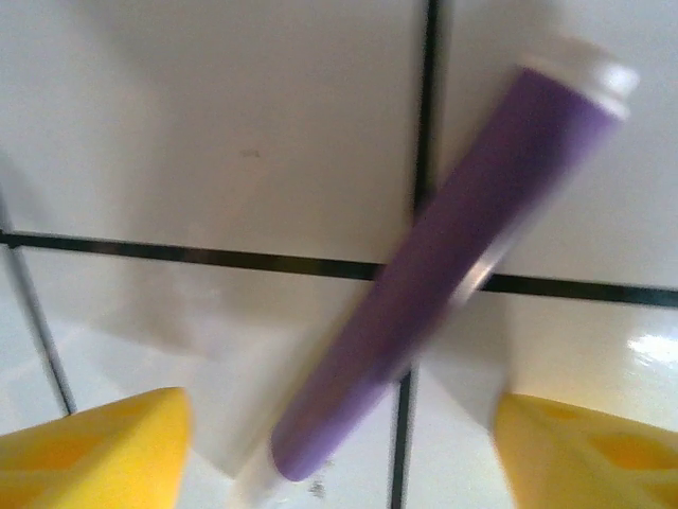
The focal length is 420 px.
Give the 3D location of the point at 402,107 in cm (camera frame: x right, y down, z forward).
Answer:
(1.1, -2.5, 7.0)

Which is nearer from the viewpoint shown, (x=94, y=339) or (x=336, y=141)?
(x=336, y=141)

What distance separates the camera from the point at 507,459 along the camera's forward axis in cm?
8.9

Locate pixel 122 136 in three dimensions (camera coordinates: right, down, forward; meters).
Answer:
(-0.044, -0.024, 0.084)

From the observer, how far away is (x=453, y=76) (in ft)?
0.219

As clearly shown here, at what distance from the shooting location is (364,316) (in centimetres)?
8.6

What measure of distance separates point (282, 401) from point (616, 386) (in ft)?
0.241

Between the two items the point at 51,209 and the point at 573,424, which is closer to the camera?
the point at 573,424

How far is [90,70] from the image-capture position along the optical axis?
0.080 metres

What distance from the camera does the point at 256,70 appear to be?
73 millimetres

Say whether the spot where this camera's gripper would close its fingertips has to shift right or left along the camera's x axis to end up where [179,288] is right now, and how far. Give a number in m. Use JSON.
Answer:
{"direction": "left", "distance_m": 0.038}

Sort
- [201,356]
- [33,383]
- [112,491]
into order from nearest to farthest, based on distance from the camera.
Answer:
[112,491] → [201,356] → [33,383]

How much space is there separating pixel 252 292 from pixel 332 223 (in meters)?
0.025

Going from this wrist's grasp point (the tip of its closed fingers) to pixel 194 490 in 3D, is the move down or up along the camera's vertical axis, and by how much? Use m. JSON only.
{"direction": "down", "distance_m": 0.038}

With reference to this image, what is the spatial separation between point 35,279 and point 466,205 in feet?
0.350

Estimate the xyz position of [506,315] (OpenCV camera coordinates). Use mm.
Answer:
(33, 11, 82)

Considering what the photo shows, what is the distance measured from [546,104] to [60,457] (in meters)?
0.097

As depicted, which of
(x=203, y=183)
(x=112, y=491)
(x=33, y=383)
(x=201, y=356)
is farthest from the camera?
(x=33, y=383)

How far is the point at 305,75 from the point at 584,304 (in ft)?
0.214

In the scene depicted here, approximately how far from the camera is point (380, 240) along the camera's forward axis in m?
0.081

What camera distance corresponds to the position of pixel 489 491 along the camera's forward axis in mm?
102

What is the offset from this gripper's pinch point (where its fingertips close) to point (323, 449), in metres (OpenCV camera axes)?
(-0.005, 0.011, 0.005)

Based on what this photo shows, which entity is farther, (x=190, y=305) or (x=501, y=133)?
(x=190, y=305)

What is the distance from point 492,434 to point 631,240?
0.169ft

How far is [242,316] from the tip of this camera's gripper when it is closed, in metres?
0.031

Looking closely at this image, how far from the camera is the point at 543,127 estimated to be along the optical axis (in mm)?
62

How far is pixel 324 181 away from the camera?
0.079 m
